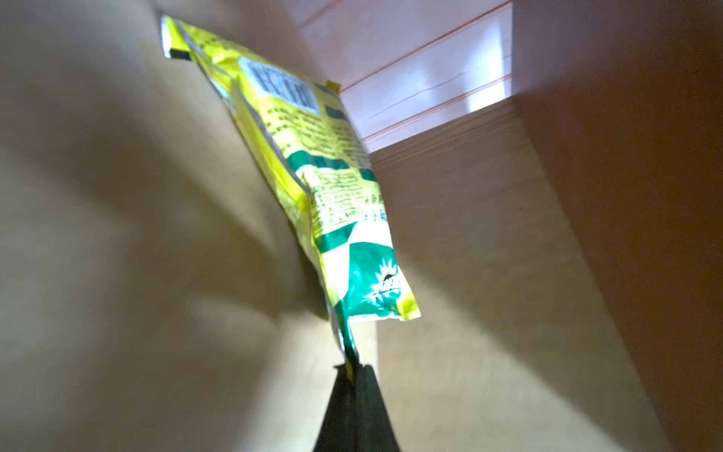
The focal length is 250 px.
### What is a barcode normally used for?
It is scanned to identify a product, such as at a checkout.

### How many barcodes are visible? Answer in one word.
One

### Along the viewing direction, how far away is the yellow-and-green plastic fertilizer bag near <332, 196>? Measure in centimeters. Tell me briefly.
Maybe 11.8 cm.

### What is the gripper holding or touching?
The edge of a yellow-and-green packet

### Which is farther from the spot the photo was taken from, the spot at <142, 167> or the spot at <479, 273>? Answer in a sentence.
The spot at <479, 273> is deeper.

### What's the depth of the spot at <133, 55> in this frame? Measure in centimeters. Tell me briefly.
Roughly 7.6 cm.

